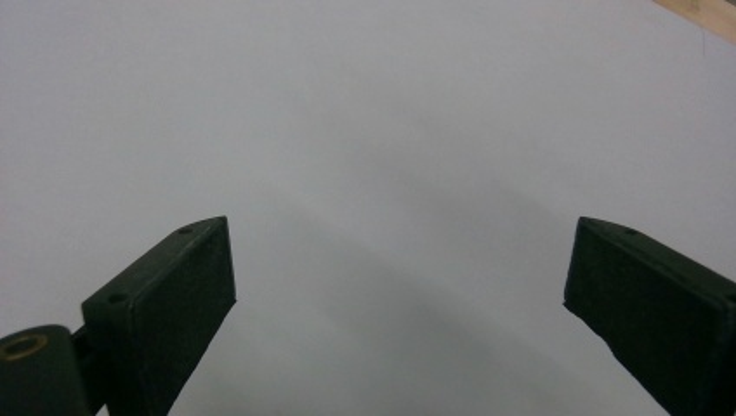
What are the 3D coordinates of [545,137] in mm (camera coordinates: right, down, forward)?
(85, -33, 179)

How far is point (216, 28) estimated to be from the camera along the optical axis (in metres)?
0.177

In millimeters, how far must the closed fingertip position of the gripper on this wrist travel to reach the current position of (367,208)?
38

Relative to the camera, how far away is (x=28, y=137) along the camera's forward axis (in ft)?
0.459

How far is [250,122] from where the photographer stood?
158mm

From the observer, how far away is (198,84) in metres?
0.162

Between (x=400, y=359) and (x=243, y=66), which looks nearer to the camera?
(x=400, y=359)

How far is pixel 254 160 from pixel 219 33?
7.2cm

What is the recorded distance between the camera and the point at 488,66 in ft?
0.637

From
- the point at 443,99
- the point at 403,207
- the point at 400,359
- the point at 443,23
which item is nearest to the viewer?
the point at 400,359

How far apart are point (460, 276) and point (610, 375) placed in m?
0.063

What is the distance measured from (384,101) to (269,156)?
0.194ft

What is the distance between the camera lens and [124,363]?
0.196ft

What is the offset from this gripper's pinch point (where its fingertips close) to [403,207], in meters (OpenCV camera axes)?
(0.006, -0.007, 0.039)

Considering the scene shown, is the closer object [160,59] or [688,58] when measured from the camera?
[160,59]

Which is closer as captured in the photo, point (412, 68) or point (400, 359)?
point (400, 359)

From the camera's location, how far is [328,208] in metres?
0.146

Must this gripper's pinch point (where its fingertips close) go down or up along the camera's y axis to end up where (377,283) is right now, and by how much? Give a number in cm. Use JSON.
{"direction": "down", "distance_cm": 2.1}

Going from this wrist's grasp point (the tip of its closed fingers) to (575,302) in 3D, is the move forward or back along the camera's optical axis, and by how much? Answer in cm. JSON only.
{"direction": "back", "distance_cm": 1.9}

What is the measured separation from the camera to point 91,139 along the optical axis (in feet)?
0.471

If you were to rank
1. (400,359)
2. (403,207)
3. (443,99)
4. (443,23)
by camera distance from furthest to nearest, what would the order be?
(443,23) → (443,99) → (403,207) → (400,359)

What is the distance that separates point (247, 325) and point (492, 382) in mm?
85

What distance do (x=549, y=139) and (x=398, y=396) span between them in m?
0.134

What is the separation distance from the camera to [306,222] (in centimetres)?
14.2

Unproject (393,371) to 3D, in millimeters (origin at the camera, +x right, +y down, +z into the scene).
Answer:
(9, 55, 125)

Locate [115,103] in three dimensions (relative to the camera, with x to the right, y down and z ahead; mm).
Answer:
(-102, -42, 152)

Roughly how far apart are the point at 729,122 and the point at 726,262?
0.092 meters
